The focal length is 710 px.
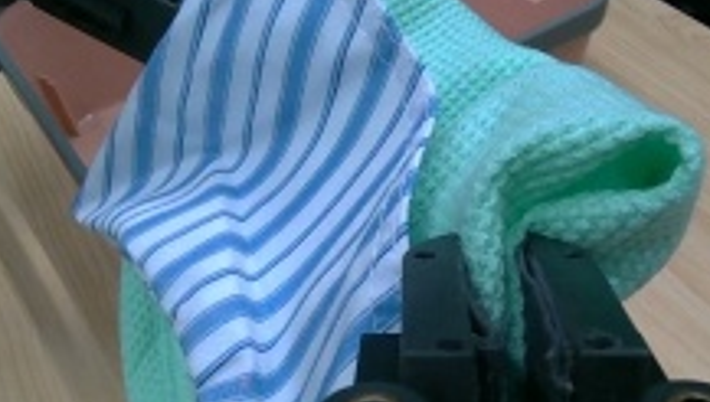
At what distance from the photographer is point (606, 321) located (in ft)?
0.246

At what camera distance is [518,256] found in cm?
9.4

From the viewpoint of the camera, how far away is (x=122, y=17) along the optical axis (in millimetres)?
174

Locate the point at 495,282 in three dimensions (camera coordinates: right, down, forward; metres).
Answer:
(0.019, 0.011, 0.092)

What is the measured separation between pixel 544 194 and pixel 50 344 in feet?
0.943

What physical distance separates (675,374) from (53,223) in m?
0.310

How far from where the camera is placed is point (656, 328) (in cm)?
31.2

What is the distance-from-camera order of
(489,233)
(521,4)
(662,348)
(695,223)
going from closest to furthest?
1. (489,233)
2. (662,348)
3. (695,223)
4. (521,4)

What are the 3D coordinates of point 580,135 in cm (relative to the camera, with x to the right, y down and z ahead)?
(3.1, -0.9, 9.5)

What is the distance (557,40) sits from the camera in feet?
1.092

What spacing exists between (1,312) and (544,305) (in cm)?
32.1

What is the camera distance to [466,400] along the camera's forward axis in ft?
0.236

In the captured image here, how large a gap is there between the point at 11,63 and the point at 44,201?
0.289 ft

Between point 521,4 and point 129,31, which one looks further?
point 521,4

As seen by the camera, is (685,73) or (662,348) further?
(685,73)

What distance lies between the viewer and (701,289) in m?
0.325

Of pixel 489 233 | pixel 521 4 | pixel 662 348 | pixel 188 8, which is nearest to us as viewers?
pixel 489 233

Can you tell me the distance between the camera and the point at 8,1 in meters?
0.174

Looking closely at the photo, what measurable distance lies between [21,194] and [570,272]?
0.369 m

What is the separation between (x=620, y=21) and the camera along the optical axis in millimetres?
486

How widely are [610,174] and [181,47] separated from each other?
10.4cm

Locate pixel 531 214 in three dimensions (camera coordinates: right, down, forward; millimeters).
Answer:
(25, 2, 99)

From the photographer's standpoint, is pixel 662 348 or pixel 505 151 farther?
pixel 662 348
